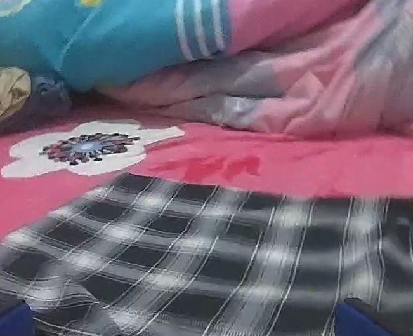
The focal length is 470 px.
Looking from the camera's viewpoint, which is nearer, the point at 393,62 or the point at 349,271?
the point at 349,271

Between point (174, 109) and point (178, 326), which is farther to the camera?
point (174, 109)

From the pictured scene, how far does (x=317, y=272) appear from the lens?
315mm

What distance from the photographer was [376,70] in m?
0.57

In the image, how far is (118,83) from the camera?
2.453 ft

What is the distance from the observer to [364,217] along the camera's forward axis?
1.232ft

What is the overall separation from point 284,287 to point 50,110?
1.913 feet

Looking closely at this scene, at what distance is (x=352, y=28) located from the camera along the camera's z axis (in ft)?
2.02

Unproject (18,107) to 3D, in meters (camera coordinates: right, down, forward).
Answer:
(-0.304, -0.101, 0.723)

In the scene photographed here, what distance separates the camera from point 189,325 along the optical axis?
0.26 meters

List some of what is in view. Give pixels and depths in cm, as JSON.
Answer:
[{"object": "pink flowered bedsheet", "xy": [317, 168], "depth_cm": 53.1}, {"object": "blue pillow", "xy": [114, 9], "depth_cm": 68.5}, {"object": "black-and-white plaid garment", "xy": [254, 263], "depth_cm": 33.6}]

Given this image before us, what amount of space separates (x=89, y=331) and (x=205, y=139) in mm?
427

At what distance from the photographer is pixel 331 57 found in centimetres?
61.6

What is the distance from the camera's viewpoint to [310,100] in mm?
616

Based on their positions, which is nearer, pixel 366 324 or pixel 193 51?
pixel 366 324

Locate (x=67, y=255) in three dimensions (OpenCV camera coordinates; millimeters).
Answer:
(-104, 65, 339)

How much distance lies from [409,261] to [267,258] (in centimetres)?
10.5

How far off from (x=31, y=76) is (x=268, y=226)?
1.740 feet
